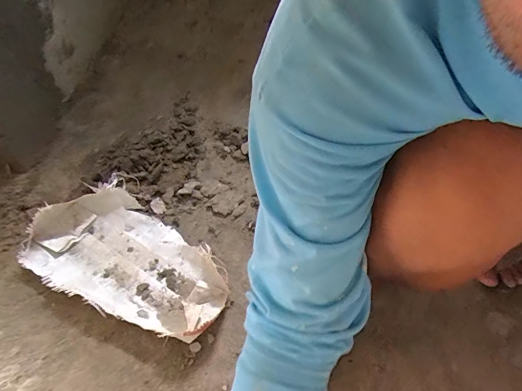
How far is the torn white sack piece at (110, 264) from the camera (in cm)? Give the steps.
Edges: (36, 212), (224, 306)
Physical size ≈ 38.1 cm
Apparent size = √((224 - 36)² + (306 - 212)²) = 210 px
Focal length ≈ 370 px
Distance from the camera = focal length · physical size / apparent size = 370 · 38.1 / 210 = 67.1 cm
